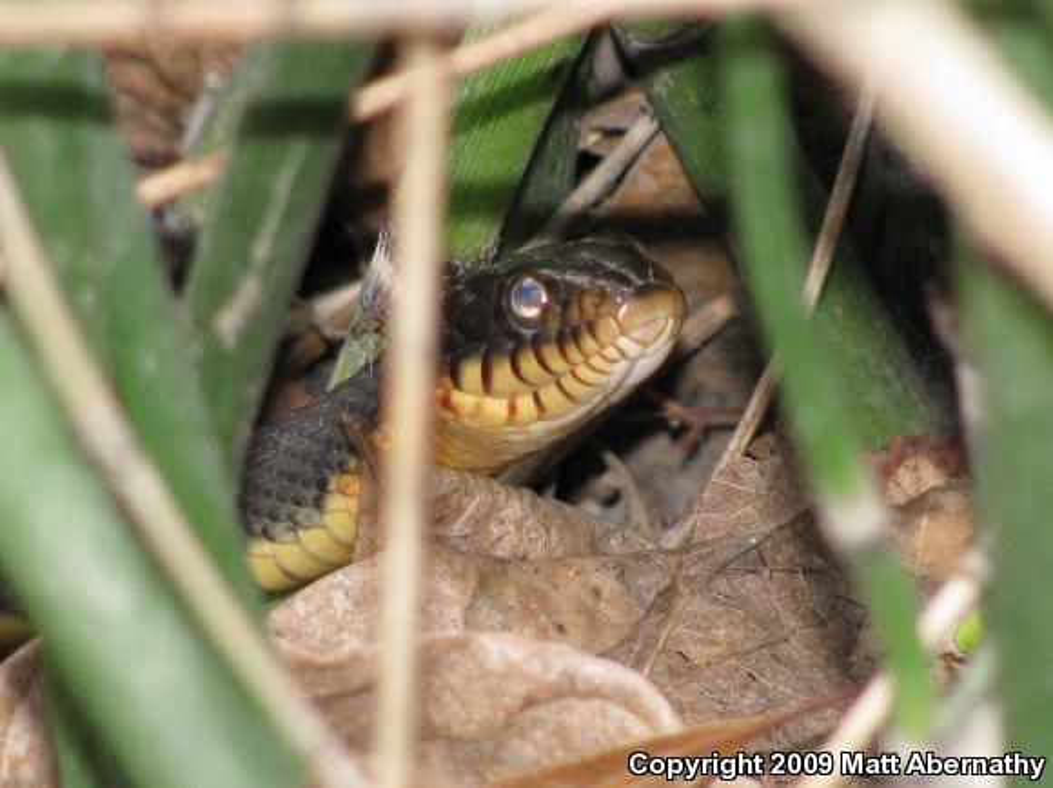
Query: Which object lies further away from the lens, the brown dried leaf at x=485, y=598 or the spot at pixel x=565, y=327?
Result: I'd go with the spot at pixel x=565, y=327.
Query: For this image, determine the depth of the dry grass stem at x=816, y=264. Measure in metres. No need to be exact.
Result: The depth is 0.28 m.
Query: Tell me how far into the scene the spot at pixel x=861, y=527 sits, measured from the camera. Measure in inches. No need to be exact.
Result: I'd say 7 in.
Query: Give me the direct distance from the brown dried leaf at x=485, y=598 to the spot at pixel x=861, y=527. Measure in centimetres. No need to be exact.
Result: Best guess: 10 cm.
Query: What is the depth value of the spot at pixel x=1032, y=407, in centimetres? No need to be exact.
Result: Around 19 cm.
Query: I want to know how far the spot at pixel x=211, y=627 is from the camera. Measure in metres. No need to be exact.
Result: Approximately 0.19 m.
